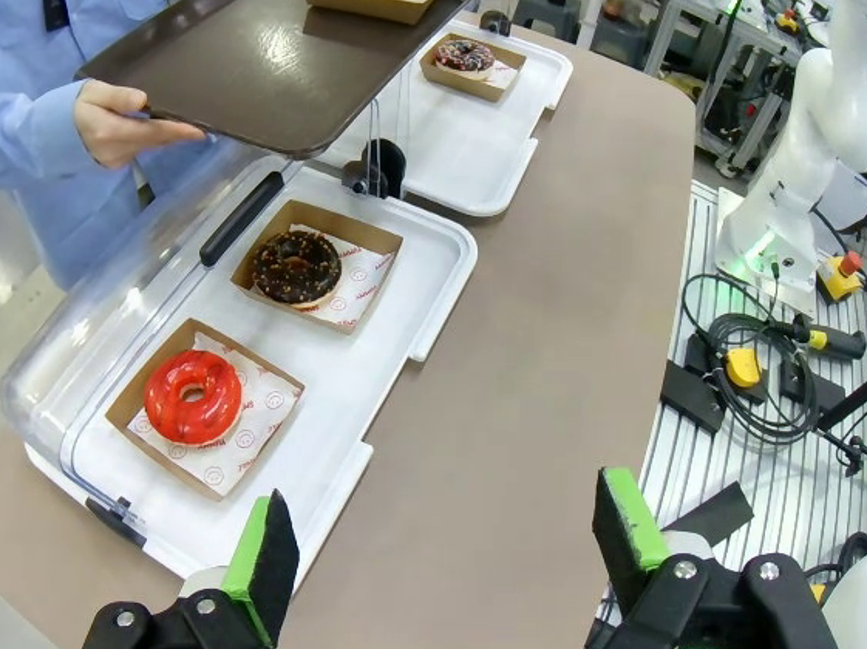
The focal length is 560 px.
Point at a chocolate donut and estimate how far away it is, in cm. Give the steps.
Pixel: (292, 265)
Edge pixels: (249, 267), (340, 267)
Apparent size = 340 − 249 = 91 px
Physical size ≈ 9.5 cm
Distance = focal length × physical size / apparent size = 560 × 9.5 / 91 = 58.5 cm
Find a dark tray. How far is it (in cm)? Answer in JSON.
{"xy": [240, 67], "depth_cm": 47.8}
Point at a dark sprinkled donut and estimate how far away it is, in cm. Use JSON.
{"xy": [464, 57], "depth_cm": 80.3}
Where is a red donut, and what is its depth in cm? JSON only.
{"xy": [193, 397], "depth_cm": 49.1}
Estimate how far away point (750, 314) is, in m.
0.811
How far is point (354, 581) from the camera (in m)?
0.440
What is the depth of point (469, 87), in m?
0.787
